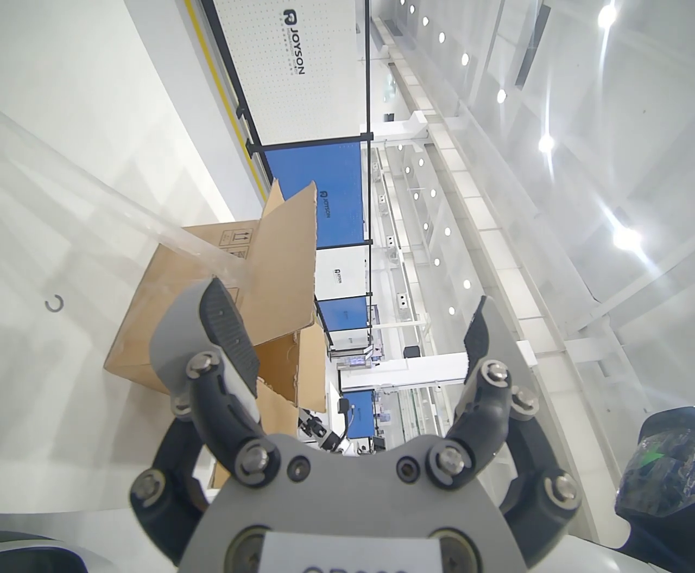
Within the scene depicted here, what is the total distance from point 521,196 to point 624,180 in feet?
5.56

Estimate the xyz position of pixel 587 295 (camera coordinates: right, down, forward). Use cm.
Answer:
(343.7, 13.4, 367.5)

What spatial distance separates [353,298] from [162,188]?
4.51 meters

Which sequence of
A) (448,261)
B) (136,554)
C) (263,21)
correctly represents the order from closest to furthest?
(136,554) → (263,21) → (448,261)

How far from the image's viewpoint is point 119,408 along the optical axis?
0.30m

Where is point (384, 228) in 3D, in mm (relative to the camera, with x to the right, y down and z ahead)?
(817, -1566, 6953)

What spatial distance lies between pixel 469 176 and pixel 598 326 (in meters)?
3.78

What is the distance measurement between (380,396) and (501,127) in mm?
6821

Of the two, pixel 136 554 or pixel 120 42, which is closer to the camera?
pixel 136 554

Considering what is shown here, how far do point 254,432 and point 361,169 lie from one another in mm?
2963

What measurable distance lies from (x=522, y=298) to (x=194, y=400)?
535.8 cm

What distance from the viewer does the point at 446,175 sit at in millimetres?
6186

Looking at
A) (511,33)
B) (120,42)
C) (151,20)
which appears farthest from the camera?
(511,33)

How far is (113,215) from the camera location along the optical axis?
0.32 metres

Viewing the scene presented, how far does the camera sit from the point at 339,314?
540.7 centimetres

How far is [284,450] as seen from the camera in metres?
0.06

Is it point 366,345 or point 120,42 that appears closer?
point 120,42

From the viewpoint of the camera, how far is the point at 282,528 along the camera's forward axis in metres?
0.05

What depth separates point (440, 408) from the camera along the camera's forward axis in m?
6.37

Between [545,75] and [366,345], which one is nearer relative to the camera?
[545,75]

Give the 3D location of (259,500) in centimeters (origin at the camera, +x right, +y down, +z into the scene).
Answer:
(-2.1, 4.8, 5.6)

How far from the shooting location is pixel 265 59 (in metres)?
1.91

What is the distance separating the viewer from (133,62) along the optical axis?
35.7 cm
